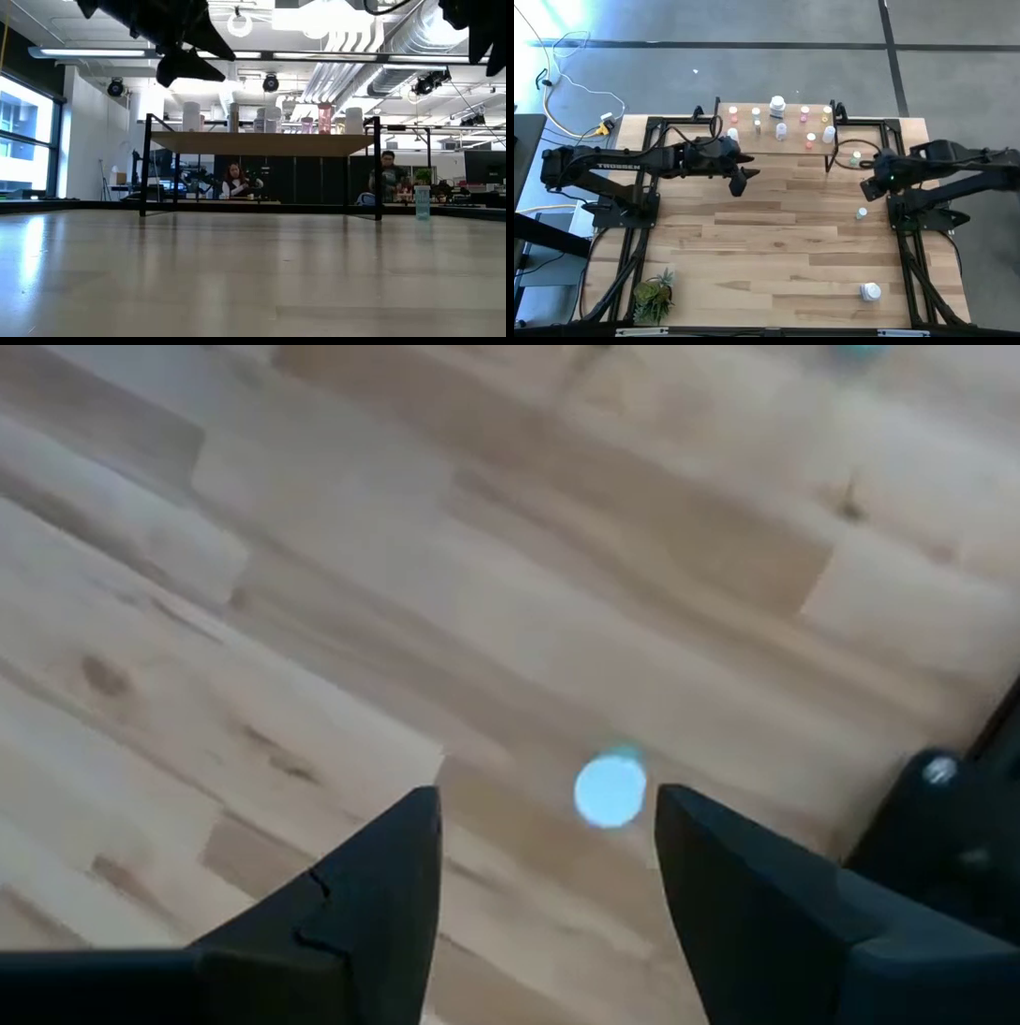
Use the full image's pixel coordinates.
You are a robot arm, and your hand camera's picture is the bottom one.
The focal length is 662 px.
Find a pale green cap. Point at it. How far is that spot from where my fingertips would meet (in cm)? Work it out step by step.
Where the fingertips would meet: at (562, 812), depth: about 10.9 cm
Pale green cap: at (608, 790), depth: about 25.3 cm
Forward = object depth - fingertip depth = 25.3 - 10.9 = 14.4 cm
Right of the fingertips: about 3.2 cm
Down from the fingertips: about 1.6 cm
Distance = sqrt(forward^2 + right^2 + down^2) = sqrt(14.4^2 + 3.2^2 + 1.6^2) = 14.8 cm
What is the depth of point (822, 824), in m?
0.296
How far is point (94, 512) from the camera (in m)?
0.370
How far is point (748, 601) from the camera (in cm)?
29.4
